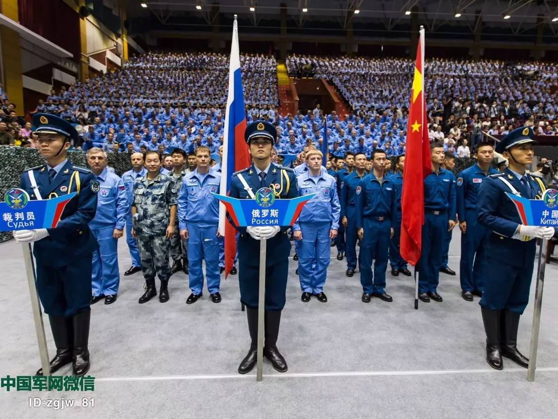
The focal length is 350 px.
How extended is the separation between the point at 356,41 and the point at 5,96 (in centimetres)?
2709

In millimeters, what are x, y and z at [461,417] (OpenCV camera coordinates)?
(1085, 1237, 2082)

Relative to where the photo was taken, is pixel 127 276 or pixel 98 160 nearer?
pixel 98 160

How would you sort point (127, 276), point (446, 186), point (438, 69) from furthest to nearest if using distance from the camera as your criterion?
point (438, 69) > point (127, 276) > point (446, 186)

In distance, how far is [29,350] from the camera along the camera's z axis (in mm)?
2748

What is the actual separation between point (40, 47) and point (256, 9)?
17934 millimetres

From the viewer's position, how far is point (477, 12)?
29.7 m

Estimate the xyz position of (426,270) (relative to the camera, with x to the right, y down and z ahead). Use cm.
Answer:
(166, 69, 395)

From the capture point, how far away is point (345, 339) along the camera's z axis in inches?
119

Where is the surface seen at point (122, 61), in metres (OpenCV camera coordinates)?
(-12.06, -11.40, 26.42)

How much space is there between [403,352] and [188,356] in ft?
5.66

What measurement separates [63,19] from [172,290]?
2053cm

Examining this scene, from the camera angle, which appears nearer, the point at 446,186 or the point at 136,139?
the point at 446,186

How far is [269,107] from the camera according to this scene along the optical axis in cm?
1506

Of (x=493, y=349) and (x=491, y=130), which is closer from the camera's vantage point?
(x=493, y=349)

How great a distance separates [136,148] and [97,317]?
375 inches

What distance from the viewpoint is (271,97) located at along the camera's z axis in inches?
720

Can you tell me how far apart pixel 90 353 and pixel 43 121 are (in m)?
1.80

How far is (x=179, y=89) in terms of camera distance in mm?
18343

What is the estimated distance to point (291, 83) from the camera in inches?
844

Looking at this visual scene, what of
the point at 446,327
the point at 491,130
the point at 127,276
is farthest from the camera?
the point at 491,130

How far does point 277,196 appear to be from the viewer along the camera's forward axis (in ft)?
8.12

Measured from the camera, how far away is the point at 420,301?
3935 mm
